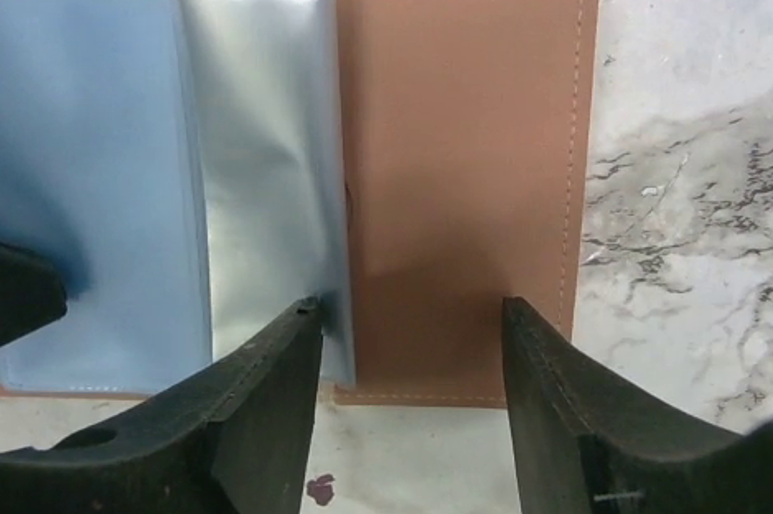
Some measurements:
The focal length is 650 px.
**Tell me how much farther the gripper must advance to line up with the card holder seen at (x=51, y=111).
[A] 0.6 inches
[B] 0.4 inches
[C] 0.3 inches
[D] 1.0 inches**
D

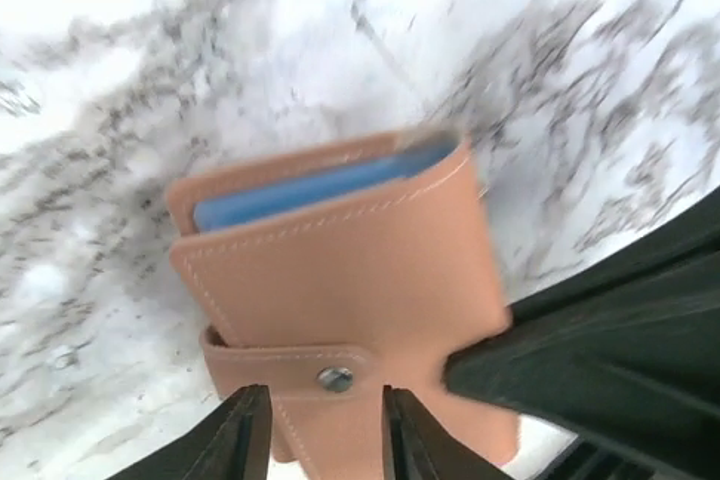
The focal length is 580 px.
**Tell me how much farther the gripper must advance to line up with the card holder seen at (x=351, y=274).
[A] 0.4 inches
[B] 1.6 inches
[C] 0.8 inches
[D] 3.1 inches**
C

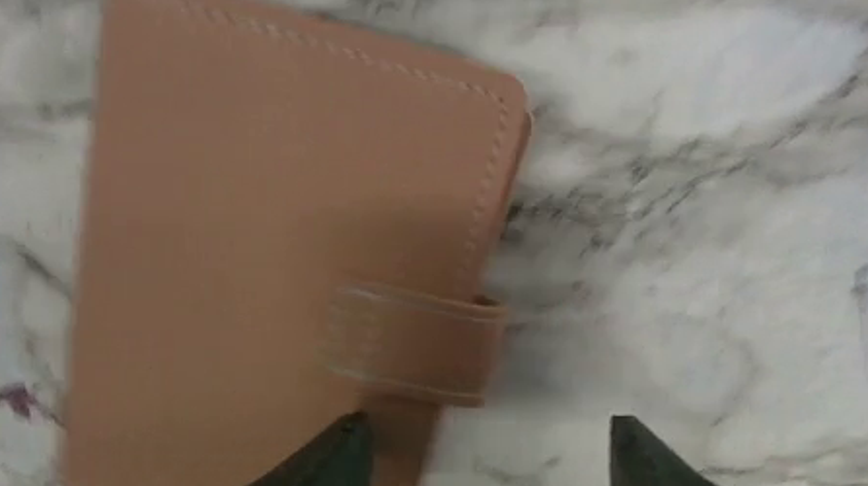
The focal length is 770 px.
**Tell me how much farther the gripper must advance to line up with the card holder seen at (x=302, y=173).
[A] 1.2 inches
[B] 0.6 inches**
A

